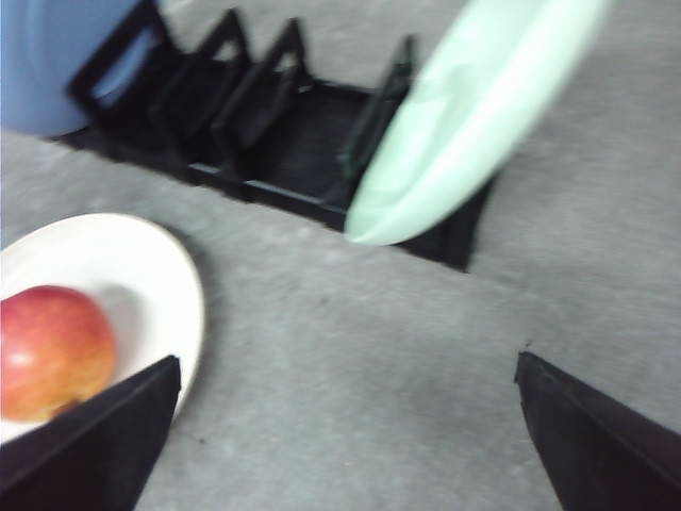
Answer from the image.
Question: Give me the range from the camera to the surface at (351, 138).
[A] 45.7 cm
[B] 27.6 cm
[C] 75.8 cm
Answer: B

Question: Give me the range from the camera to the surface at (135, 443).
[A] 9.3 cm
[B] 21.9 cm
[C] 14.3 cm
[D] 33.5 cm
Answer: A

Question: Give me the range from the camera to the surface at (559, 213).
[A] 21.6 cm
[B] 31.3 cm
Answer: B

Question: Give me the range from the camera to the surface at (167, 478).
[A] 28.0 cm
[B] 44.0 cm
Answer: A

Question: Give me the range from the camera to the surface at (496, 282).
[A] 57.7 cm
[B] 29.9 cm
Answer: B

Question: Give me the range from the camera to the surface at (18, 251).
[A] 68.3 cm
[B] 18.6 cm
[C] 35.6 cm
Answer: C

